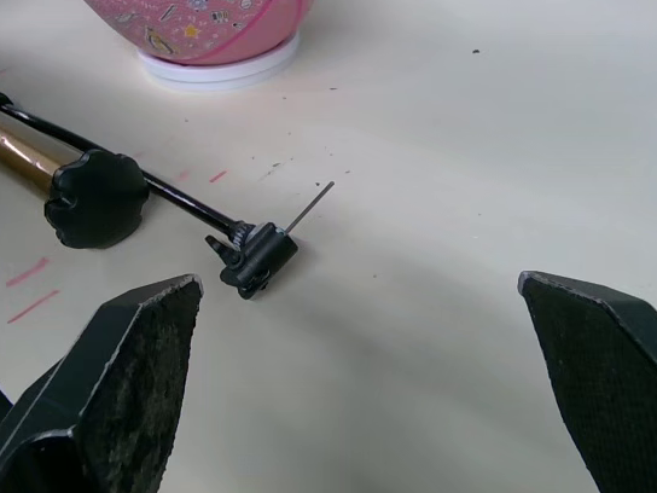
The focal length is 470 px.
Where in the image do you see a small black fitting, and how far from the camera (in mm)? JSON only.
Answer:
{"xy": [253, 259], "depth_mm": 180}

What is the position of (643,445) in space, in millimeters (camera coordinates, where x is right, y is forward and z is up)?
(43, 65, -27)

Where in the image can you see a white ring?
(219, 69)

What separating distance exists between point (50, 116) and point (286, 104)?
0.478ft

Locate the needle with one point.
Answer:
[309, 208]

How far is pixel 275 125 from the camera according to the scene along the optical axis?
0.902 ft

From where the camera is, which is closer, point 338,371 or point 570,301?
point 570,301

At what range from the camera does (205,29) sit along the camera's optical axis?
27.5 centimetres

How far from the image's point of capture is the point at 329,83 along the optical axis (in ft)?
1.01

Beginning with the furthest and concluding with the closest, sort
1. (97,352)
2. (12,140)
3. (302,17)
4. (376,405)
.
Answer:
(302,17)
(12,140)
(376,405)
(97,352)

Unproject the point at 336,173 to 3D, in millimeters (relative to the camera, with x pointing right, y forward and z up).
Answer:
(4, 239, 36)

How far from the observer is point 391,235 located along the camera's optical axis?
0.21 m

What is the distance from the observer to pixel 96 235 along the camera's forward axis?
20.0 cm

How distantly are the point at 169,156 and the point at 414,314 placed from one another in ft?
0.53

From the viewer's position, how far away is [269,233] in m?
0.18

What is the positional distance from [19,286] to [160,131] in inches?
4.72

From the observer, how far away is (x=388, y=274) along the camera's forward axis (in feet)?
0.63

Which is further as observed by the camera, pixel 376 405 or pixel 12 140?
pixel 12 140

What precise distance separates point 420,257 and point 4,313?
170mm

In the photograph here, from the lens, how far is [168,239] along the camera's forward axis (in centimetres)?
21.0
